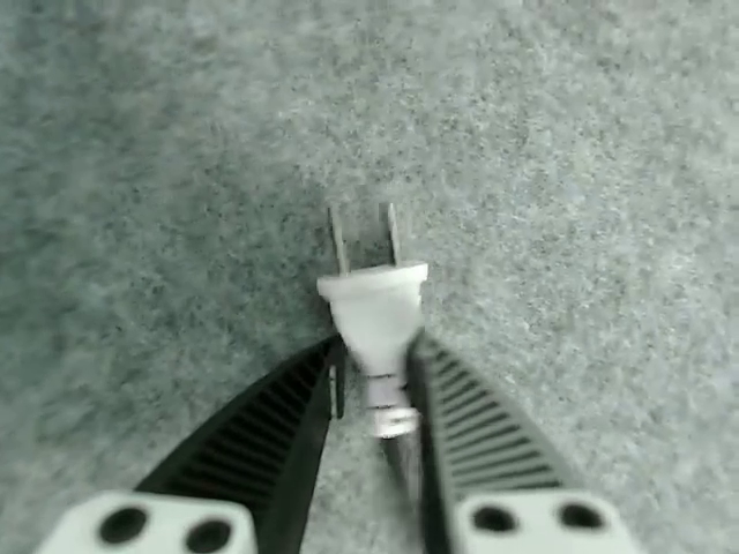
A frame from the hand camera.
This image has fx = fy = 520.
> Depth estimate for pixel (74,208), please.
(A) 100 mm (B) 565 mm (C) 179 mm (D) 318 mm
(A)
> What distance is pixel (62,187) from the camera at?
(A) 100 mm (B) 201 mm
(A)
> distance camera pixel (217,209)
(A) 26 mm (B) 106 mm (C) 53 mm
(B)
